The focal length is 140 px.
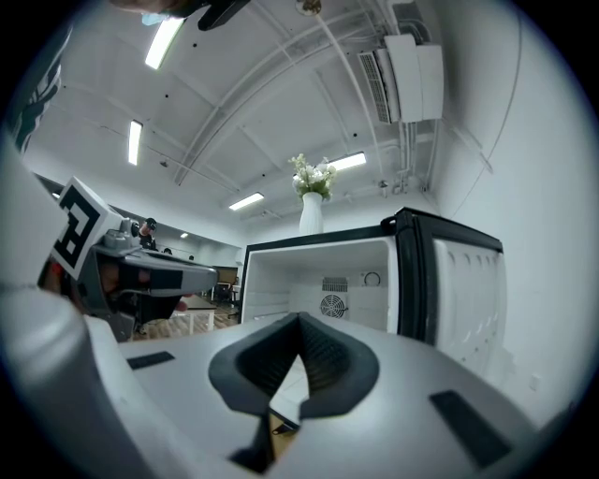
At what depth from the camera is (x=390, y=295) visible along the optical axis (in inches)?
7.32

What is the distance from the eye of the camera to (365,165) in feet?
7.760

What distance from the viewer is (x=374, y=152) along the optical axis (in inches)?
81.00

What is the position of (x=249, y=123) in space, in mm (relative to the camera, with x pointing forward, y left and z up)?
(1822, 827, 1909)

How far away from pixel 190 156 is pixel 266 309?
3530mm

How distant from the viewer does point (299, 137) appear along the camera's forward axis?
209.0 centimetres

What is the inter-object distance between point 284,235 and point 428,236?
394.2cm

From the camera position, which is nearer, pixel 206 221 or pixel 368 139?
pixel 368 139

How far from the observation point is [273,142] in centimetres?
220.2

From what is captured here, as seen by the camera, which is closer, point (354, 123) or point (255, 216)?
point (354, 123)

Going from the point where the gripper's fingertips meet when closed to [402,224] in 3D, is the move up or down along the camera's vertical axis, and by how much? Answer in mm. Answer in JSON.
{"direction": "up", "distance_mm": 74}

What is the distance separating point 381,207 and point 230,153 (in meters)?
3.365

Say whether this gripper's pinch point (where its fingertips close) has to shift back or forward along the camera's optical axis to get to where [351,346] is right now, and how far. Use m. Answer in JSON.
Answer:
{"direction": "back", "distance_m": 0.050}

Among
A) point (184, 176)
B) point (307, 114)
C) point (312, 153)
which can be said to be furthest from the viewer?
point (184, 176)

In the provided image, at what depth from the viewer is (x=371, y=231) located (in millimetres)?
227

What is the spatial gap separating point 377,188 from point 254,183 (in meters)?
2.878

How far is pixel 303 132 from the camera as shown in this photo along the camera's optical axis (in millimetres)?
1999

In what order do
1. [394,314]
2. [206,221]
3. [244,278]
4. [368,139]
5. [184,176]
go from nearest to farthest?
[394,314] → [244,278] → [368,139] → [184,176] → [206,221]

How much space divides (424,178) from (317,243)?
3.278 meters

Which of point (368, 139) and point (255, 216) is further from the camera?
point (255, 216)

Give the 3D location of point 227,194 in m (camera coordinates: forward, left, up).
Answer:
(3.664, 2.070, 1.335)

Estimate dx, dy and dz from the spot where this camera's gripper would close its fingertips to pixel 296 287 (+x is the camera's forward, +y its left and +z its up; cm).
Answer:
(42.1, 1.0, -12.7)

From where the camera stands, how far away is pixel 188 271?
0.402ft

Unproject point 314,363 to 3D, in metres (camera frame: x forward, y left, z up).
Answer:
(0.076, -0.009, -0.081)

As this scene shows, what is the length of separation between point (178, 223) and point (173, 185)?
1.105 m

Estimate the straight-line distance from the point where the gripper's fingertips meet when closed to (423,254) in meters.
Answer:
0.161

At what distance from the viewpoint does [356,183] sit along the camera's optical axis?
2.843 meters
